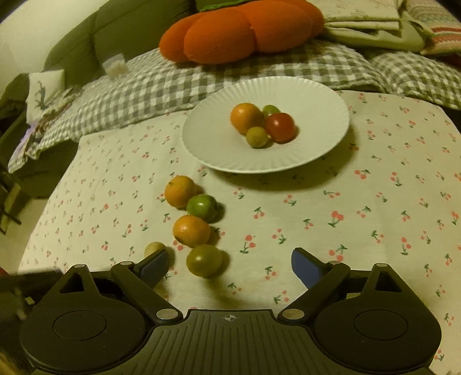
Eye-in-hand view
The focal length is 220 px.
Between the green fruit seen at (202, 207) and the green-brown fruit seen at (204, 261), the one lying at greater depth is the green fruit.
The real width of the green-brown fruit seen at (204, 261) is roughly 0.030 meters.
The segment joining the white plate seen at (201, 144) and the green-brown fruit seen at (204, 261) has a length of 0.142 meters.
